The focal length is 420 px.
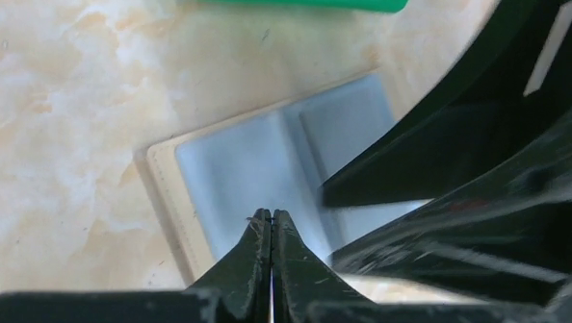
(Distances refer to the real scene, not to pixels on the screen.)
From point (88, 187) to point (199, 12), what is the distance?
0.101 meters

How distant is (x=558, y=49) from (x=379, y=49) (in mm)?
127

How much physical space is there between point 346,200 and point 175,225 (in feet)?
0.264

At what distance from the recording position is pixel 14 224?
0.539 feet

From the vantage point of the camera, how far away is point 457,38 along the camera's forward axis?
29.8 centimetres

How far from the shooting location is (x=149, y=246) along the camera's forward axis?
0.619 feet

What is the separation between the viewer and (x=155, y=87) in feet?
0.641

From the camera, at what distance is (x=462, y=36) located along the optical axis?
300mm

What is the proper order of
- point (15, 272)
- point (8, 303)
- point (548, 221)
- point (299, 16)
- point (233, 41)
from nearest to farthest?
point (8, 303) → point (548, 221) → point (15, 272) → point (233, 41) → point (299, 16)

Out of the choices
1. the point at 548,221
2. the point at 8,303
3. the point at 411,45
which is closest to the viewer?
the point at 8,303

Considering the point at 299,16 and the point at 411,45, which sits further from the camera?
the point at 411,45

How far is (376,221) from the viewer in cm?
24.4

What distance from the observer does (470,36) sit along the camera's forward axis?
1.000 ft

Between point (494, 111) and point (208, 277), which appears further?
point (494, 111)

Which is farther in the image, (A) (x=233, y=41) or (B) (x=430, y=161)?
(A) (x=233, y=41)

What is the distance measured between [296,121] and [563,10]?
12.7 cm

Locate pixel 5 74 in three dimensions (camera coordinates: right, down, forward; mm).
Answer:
(-116, -36, 167)

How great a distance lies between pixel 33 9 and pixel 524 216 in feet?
0.679

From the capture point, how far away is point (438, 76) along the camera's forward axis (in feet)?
0.939

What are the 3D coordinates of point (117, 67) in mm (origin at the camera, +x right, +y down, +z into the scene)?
(-77, -43, 188)

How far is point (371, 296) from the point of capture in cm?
24.7

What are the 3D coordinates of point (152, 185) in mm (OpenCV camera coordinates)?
(-62, 11, 191)

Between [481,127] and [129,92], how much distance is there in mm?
152
